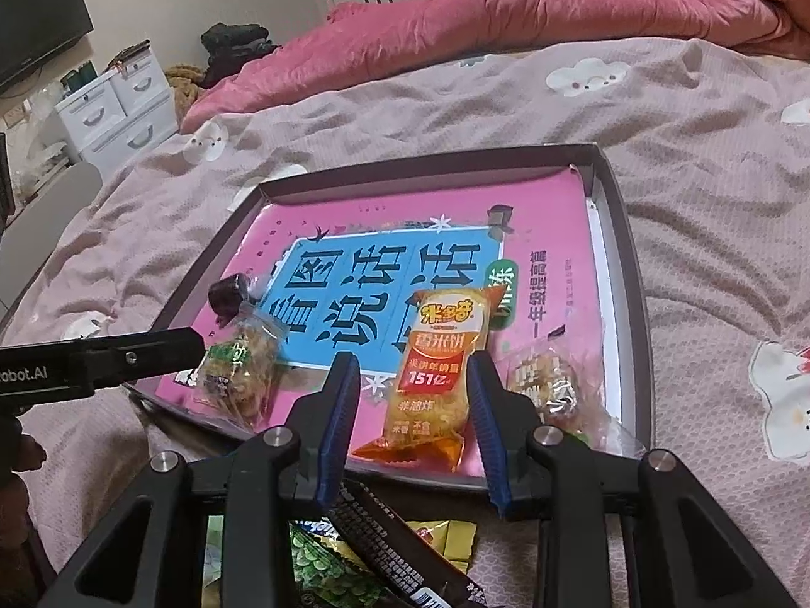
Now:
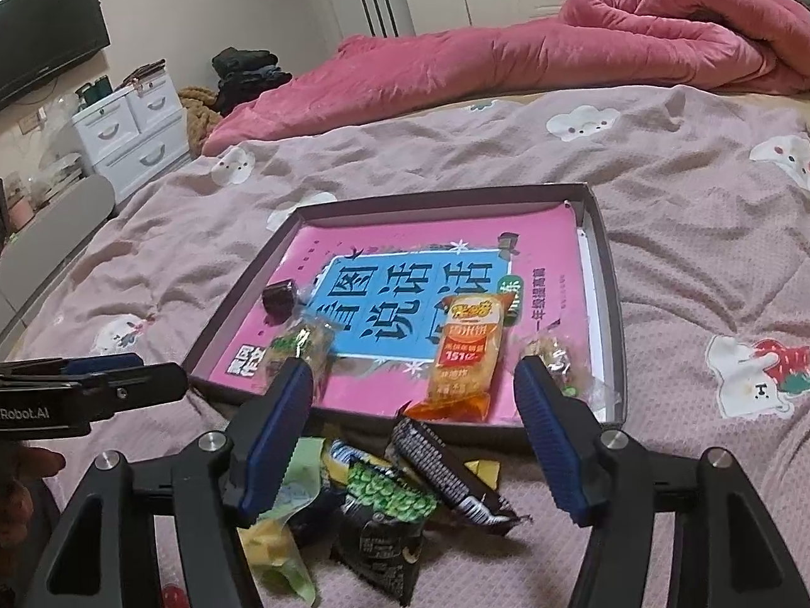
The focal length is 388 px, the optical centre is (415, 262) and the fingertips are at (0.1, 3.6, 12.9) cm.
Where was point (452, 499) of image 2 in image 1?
[402, 588]
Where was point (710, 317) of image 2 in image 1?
[753, 318]
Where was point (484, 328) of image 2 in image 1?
[462, 339]
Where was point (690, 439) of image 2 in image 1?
[730, 493]
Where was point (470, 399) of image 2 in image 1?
[437, 442]
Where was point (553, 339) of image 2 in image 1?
[554, 359]
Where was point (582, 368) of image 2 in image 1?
[593, 393]
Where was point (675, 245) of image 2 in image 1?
[708, 222]
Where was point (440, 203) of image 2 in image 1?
[421, 171]
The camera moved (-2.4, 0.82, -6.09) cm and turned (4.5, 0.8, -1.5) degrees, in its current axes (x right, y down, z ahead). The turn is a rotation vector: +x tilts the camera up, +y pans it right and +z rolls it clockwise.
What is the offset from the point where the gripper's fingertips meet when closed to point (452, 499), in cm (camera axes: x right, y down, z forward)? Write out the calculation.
Match in image 1: (402, 588)
Lens distortion: too large to triangulate
Depth ≈ 14.2 cm
Right of the camera ≈ 1.6 cm
Down from the camera ≈ 10.0 cm
Offset = (right, down, depth) - fingertips = (1.6, 10.0, 14.2) - (0.1, 3.6, 12.9) = (1.5, 6.4, 1.3) cm
Between the fingers? no
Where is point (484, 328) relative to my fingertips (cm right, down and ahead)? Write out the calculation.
Match in image 1: (462, 339)
Lens distortion: small
With the camera's turn undone = (462, 339) rotated by (-4.5, -0.8, 1.5) degrees = (455, 372)
Disparity in y = 372 - 328 = 44 px
Pixels from centre = 372 - 262 = 110 px
Depth = (focal length * move down - pixels from centre * move ahead) / disparity = (388 * 0.82 - 110 * (-6.09)) / 44 = (318.16 - (-669.9)) / 44 = 988.06 / 44 = 22.5 cm
Right of the camera = (x - centre x) * depth / focal length = (484 - 415) * 22.5 / 388 = 4.0 cm
Down from the camera = (y - centre y) * depth / focal length = (328 - 262) * 22.5 / 388 = 3.8 cm
Offset = (right, down, depth) - fingertips = (4.0, 3.8, 22.5) - (0.1, 3.6, 12.9) = (3.9, 0.2, 9.6) cm
Between the fingers? no
